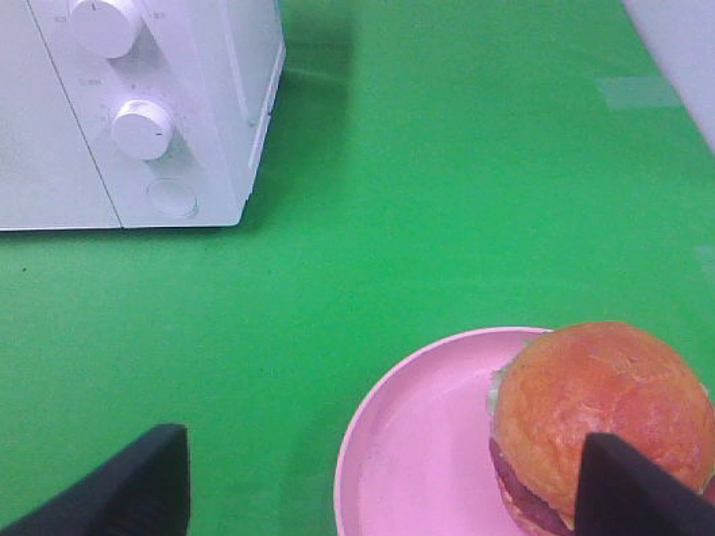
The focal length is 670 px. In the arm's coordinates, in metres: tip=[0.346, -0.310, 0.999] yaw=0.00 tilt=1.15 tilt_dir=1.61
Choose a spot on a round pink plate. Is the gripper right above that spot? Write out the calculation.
Round pink plate: pixel (416, 513)
Spot straight below the gripper: below the picture
Offset right in the picture ≈ -0.002 m
Offset up in the picture ≈ 0.116 m
Picture right, in the arm's axes = (cos(yaw), sin(yaw)) = (cos(0.00), sin(0.00)) = (1.000, 0.000)
Picture up, in the arm's axes = (-sin(yaw), cos(yaw)) = (0.000, 1.000)
Move = offset right · picture right + offset up · picture up = -0.002 · (1.000, 0.000) + 0.116 · (0.000, 1.000) = (-0.002, 0.116) m
Target = tip + move = (0.346, -0.310) + (-0.002, 0.116) = (0.344, -0.194) m
Distance to move = √((-0.002)² + 0.116²) = 0.116 m
Lined up (within 0.02 m)? 0.116 ≥ 0.02, so no
